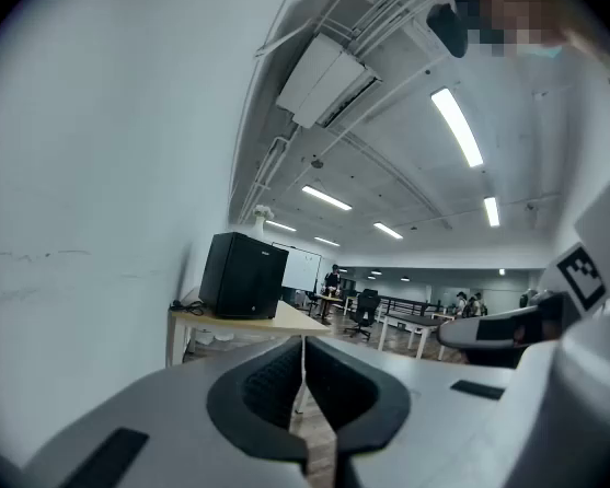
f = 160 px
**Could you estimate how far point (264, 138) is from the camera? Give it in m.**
It's about 3.03 m away.

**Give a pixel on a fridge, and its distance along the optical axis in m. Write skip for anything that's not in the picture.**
(241, 277), 0.89 m

